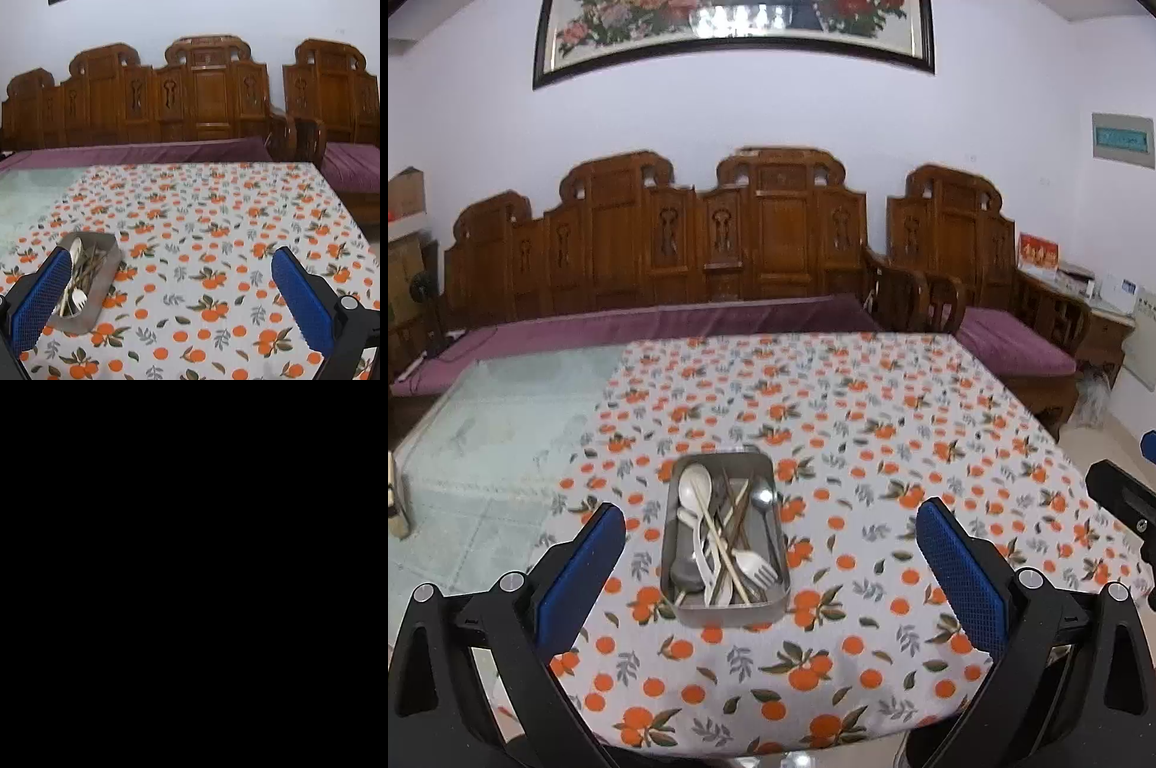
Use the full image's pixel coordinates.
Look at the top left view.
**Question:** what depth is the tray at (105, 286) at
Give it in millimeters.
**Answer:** approx. 387 millimeters

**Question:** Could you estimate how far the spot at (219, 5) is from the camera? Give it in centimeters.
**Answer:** approx. 119.4 centimeters

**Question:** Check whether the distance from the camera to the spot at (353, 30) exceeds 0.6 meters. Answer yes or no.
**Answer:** yes

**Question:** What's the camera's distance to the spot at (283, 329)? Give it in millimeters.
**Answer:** approx. 315 millimeters

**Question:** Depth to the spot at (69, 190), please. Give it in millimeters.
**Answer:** approx. 760 millimeters

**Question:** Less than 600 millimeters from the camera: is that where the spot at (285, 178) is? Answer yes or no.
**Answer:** no

